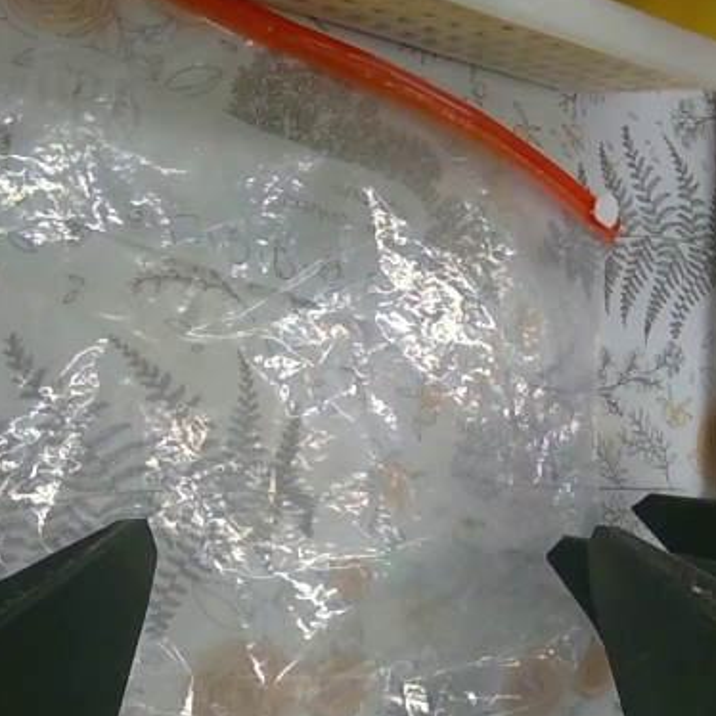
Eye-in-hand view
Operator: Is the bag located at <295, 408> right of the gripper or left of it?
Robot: Left
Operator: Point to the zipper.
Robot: <410, 92>
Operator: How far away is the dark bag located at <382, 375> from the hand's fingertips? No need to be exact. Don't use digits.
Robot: Not visible
